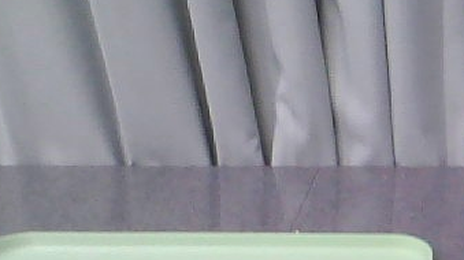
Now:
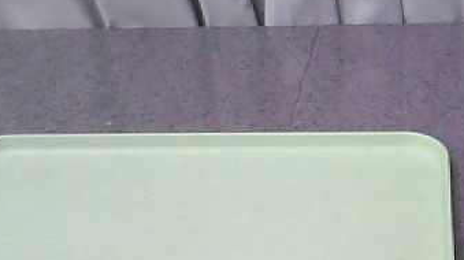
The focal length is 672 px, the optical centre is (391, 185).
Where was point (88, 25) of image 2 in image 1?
[112, 162]
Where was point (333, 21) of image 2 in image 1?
[332, 163]
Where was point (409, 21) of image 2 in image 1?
[400, 164]
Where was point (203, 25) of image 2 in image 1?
[215, 164]
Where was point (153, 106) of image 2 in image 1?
[166, 219]
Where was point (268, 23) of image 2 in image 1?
[274, 164]
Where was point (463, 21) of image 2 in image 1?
[447, 165]
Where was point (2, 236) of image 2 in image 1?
out of view
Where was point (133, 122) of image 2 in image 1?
[146, 230]
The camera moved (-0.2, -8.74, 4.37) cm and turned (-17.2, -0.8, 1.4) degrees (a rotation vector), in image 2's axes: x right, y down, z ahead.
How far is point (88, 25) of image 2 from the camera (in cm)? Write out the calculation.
Same point in image 1: (112, 162)
Lens distortion: small
With the camera's turn undone = (112, 162) rotated by (17.2, 0.8, -1.4) degrees = (105, -40)
Parallax in y = -40 - 25 = -65 px
Pixels from centre = -40 - 185 = -225 px
Depth = (focal length * move down - pixels from centre * move ahead) / parallax = (672 * (-8.74) - (-225) * 4.37) / (-65) = (-5873.28 - (-983.25)) / (-65) = -4890.03 / (-65) = 75.2 cm
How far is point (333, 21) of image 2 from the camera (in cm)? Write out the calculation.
Same point in image 1: (332, 163)
Lens distortion: small
With the camera's turn undone = (332, 163) rotated by (17.2, 0.8, -1.4) degrees = (335, -46)
Parallax in y = -46 - 21 = -67 px
Pixels from centre = -46 - 185 = -231 px
Depth = (focal length * move down - pixels from centre * move ahead) / parallax = (672 * (-8.74) - (-231) * 4.37) / (-67) = (-5873.28 - (-1009.47)) / (-67) = -4863.81 / (-67) = 72.6 cm
